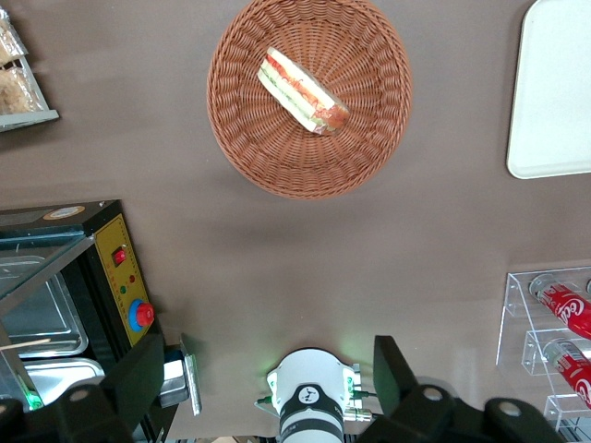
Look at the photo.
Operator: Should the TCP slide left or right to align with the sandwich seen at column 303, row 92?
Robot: right
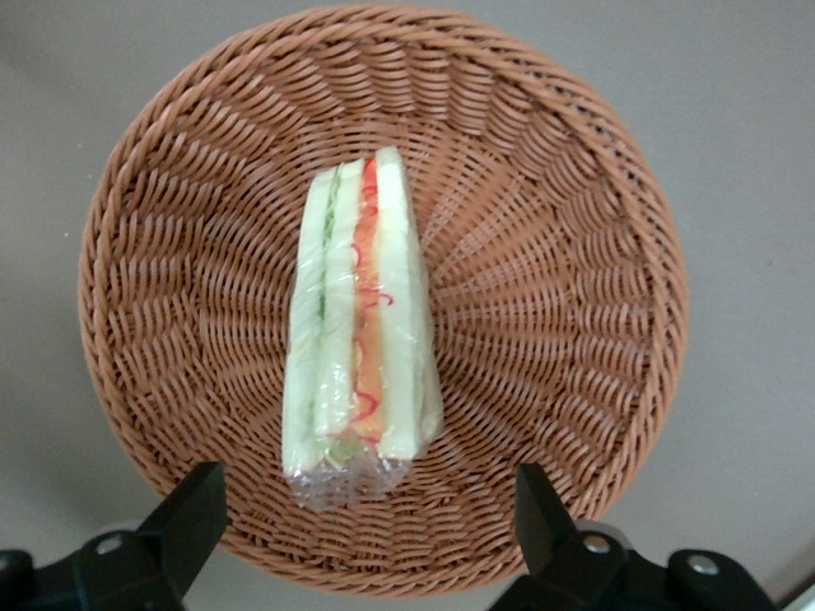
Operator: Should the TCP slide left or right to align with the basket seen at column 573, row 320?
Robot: right
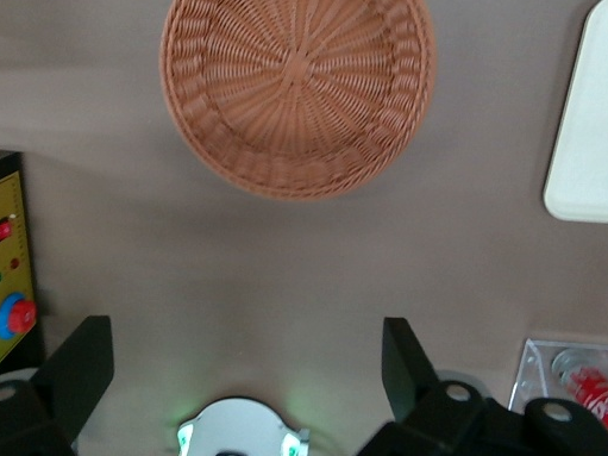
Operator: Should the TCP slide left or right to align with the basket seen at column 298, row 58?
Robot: right
